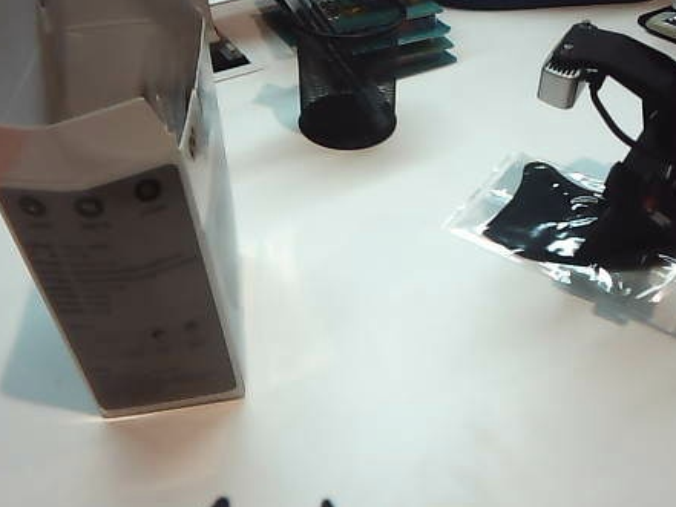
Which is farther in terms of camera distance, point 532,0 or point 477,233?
point 532,0

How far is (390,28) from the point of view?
52.2 centimetres

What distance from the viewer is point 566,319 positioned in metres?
0.430

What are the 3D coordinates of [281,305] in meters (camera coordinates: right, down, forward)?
(-0.036, 0.033, 0.444)

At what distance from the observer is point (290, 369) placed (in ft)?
1.335

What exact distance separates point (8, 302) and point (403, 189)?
11.21 inches

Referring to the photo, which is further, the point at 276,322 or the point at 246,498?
the point at 276,322

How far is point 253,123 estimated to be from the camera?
1.965 feet

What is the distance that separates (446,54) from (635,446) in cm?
43.6

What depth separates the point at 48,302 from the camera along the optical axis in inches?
12.57

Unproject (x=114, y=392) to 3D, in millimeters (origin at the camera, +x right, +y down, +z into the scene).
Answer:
(-118, 74, 369)

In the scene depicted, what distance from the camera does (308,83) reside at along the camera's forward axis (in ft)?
1.852

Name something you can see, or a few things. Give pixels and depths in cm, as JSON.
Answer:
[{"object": "mask box", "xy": [115, 230], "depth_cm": 29.2}]

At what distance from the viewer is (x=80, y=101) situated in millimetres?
379

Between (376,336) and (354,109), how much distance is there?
0.705 feet

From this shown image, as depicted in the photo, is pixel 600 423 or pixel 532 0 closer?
pixel 600 423

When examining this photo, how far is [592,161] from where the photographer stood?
21.59 inches

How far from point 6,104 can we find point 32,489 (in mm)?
202
